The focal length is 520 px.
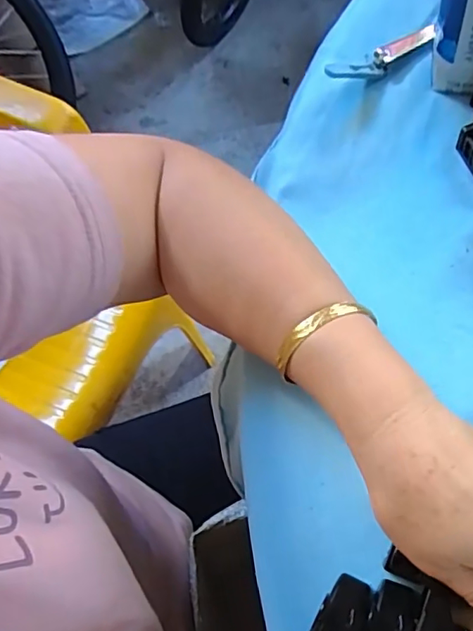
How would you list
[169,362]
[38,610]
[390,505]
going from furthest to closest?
[169,362]
[38,610]
[390,505]

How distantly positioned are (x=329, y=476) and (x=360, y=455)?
0.06m

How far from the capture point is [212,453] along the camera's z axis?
587 mm

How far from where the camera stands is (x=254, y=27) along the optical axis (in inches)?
67.97

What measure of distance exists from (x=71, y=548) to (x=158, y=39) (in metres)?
1.78

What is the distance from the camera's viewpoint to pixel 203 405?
0.60 meters

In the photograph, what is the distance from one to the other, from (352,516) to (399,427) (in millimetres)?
80

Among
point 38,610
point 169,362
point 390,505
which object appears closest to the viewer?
point 390,505

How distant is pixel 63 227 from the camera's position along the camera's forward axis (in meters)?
0.26

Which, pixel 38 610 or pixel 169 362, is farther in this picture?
pixel 169 362

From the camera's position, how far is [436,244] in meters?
0.33

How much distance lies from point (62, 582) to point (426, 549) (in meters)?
0.16

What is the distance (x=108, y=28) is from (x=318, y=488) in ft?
5.98

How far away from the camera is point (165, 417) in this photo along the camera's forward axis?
600 millimetres

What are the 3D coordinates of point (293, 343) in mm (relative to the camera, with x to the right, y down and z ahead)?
(29, 16, 249)

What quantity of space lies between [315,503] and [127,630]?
0.12 m

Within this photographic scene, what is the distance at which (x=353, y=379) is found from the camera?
0.22 meters

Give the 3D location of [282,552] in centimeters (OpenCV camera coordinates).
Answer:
(2.5, 13.1, 26.3)

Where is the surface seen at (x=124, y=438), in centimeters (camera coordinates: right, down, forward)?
(-11.9, 14.5, 59.2)

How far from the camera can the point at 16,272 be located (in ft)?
0.80

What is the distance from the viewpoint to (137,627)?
0.27 m

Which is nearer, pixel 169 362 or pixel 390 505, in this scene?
pixel 390 505
